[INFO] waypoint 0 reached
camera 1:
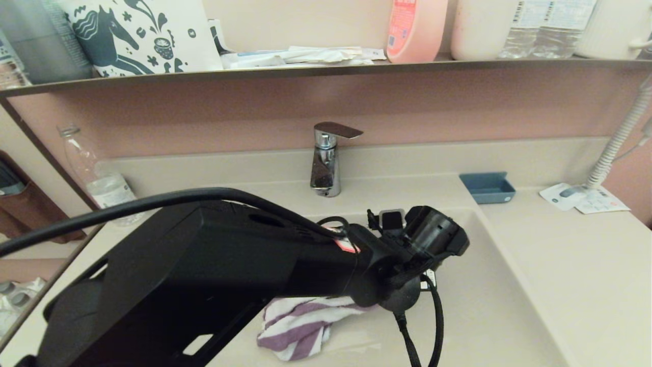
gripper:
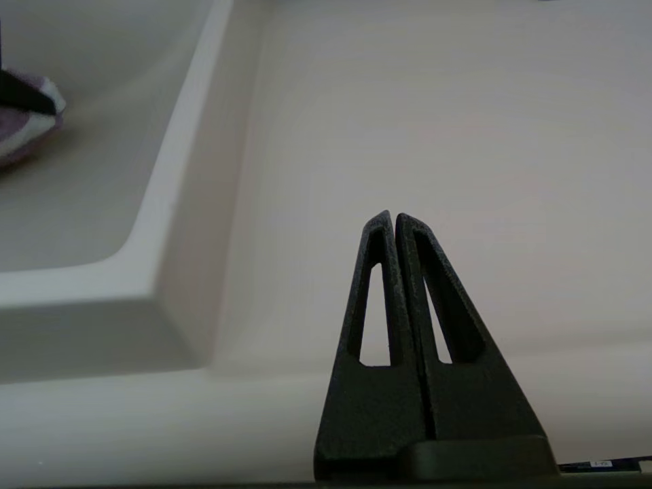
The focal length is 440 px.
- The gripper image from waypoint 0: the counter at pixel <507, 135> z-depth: 0.27 metres
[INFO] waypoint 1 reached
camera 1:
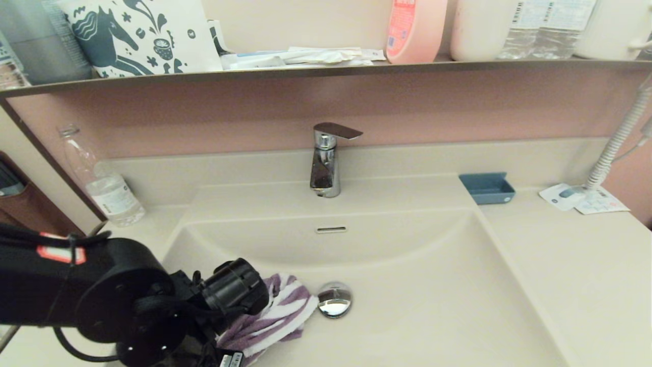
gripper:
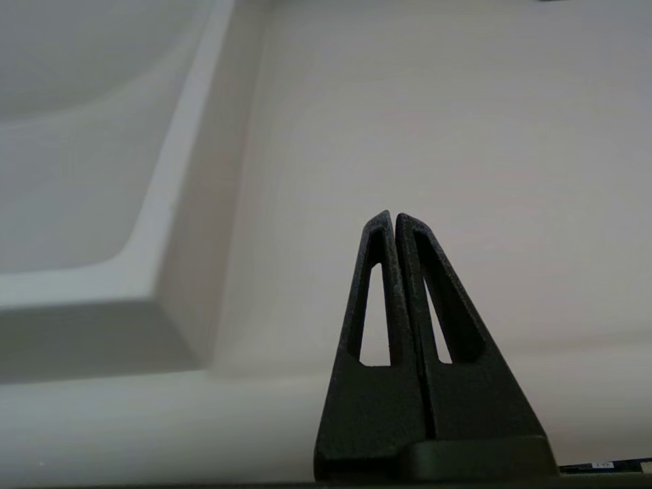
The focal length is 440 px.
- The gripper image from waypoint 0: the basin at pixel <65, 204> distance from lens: 0.33 metres
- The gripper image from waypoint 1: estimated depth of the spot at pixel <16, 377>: 0.20 metres
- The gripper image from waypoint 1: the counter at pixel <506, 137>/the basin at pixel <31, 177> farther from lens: the basin
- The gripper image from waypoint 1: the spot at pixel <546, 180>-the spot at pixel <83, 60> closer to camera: the spot at pixel <546, 180>
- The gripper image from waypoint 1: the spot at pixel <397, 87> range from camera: 0.32 metres
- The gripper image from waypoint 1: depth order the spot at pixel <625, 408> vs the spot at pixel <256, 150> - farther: the spot at pixel <256, 150>
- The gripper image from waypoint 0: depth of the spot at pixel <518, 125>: 0.28 metres
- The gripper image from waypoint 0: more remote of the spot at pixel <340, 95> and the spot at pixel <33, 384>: the spot at pixel <340, 95>
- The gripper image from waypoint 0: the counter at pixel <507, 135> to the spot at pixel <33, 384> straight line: 0.29 metres
